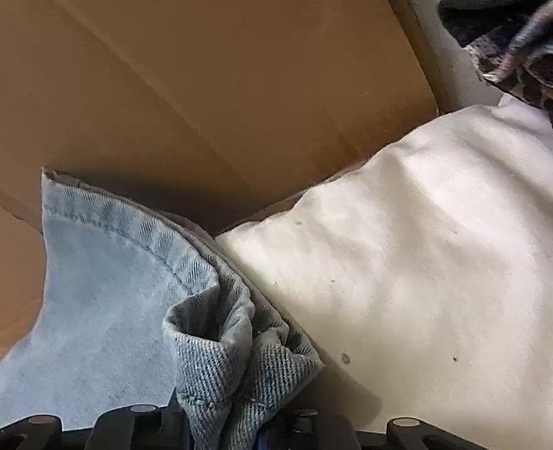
The range from the camera to the jeans at (130, 304) is 0.22 meters.
In this image, the depth of the cardboard box at (137, 40) is roughly 0.18 meters.
Between the point at (423, 124) and the white pillow at (450, 261), the greater distance from the camera belongs to the point at (423, 124).
The Euclidean distance from the cardboard box at (137, 40) to the jeans at (130, 304) measures 0.13 meters.
For the point at (432, 417) versus the point at (453, 242), closer to the camera is the point at (432, 417).
